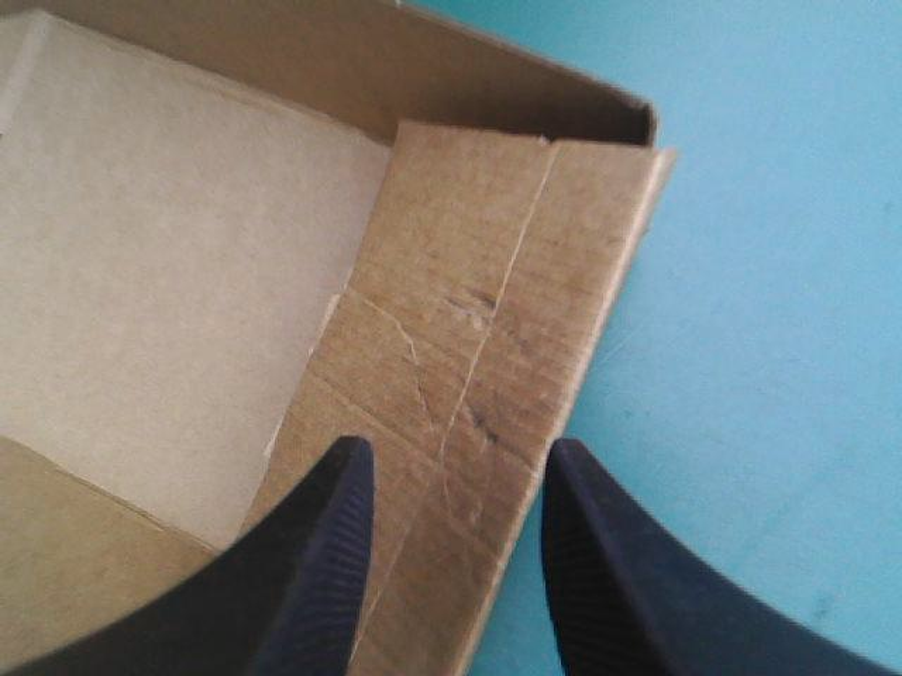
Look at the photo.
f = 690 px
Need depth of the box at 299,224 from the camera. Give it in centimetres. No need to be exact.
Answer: 30
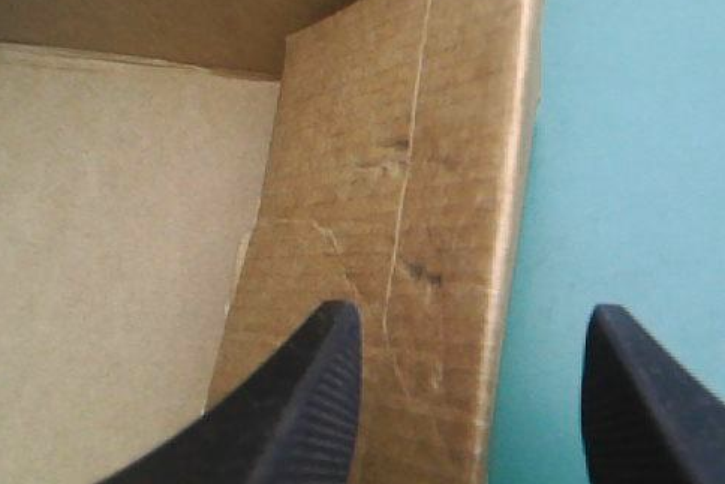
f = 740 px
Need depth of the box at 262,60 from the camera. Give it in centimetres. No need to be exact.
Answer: 25
